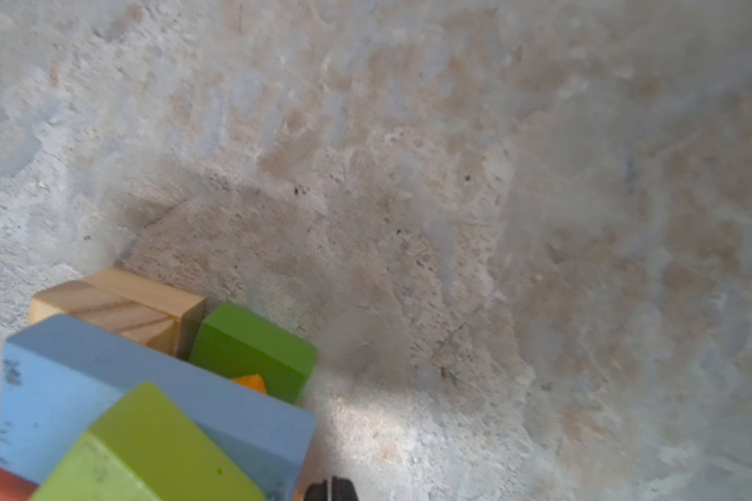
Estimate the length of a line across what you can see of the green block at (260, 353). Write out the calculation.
Actual span ≈ 2.9 cm
Opposite edges: (200, 328), (309, 374)
Span in pixels = √((309 - 200)² + (374 - 328)²) = 118 px
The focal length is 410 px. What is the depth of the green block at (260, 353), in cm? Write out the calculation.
Distance from the camera = focal length · actual span / span in pixels = 410 · 2.9 / 118 = 10.1 cm
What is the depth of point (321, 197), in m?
0.11
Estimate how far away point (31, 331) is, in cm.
8.2
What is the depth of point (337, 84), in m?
0.10
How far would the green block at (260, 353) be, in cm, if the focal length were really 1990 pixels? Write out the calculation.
Distance from the camera = focal length · actual span / span in pixels = 1990 · 2.9 / 118 = 48.9 cm
